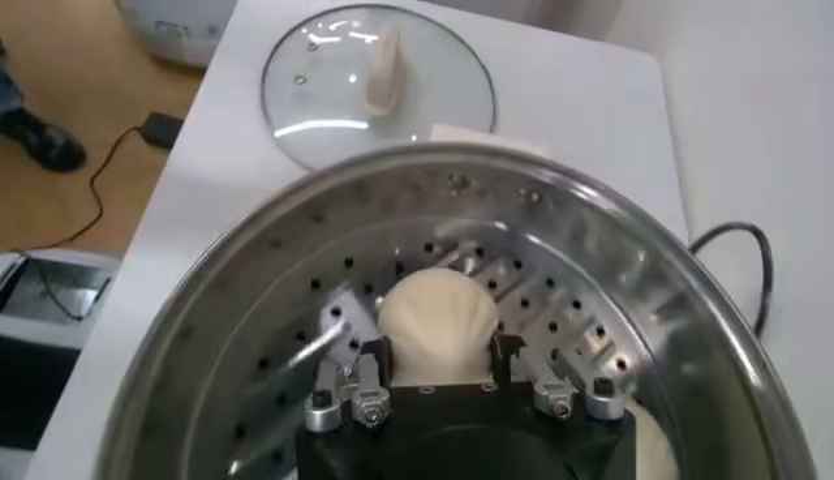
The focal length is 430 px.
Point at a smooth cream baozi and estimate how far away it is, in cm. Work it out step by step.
Location: (437, 325)
Edge pixels: (379, 328), (498, 323)
Apparent size = √((498 − 379)² + (328 − 323)²) = 119 px
Real size ≈ 6.7 cm
Depth = focal length × real size ÷ apparent size = 430 × 6.7 ÷ 119 = 24.2 cm
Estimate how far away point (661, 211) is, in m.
0.500
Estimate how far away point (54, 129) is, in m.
1.224
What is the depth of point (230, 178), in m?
0.459
